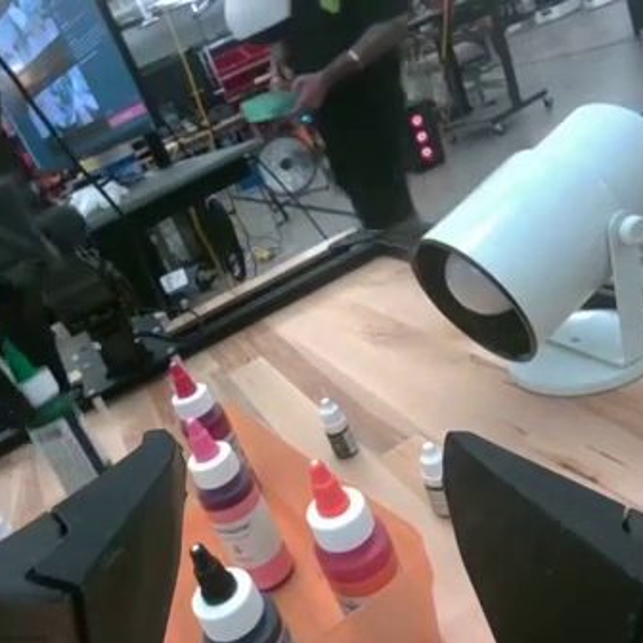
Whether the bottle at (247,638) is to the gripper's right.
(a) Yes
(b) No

(b) No

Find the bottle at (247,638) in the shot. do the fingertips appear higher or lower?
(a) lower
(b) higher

(b) higher

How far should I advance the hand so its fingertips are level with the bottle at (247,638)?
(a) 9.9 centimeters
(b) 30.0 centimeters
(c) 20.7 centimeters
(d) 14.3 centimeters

(a) 9.9 centimeters

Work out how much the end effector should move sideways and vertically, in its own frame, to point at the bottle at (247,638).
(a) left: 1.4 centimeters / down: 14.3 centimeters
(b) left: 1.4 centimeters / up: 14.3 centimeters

(a) left: 1.4 centimeters / down: 14.3 centimeters

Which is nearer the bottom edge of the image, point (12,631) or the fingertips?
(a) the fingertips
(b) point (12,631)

(b) point (12,631)

